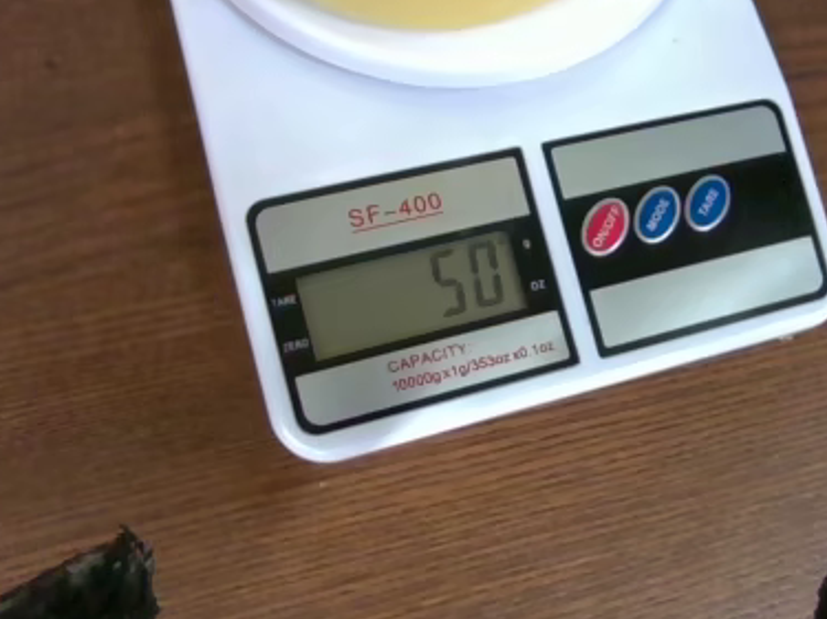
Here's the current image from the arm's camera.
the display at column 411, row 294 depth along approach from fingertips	9 centimeters
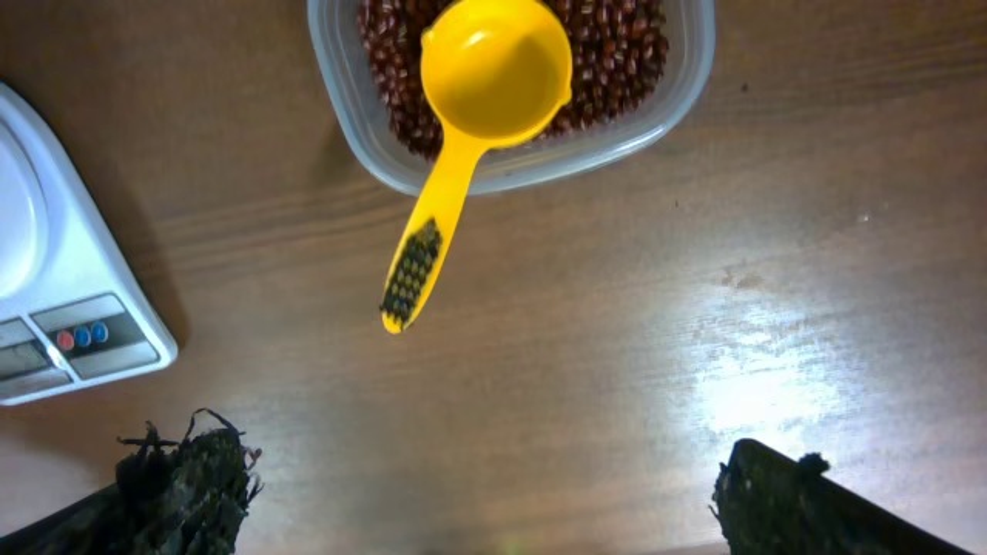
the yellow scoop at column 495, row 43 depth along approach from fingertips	17 centimeters
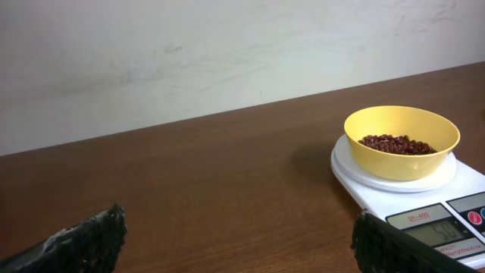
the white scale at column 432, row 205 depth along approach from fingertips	14 centimeters
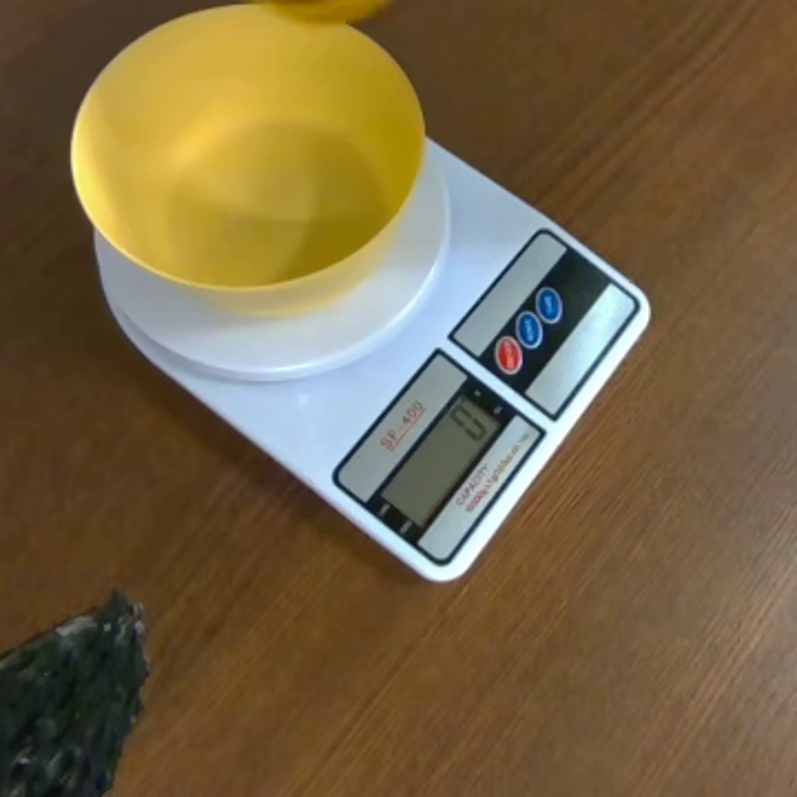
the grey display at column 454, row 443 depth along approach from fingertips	18 centimeters
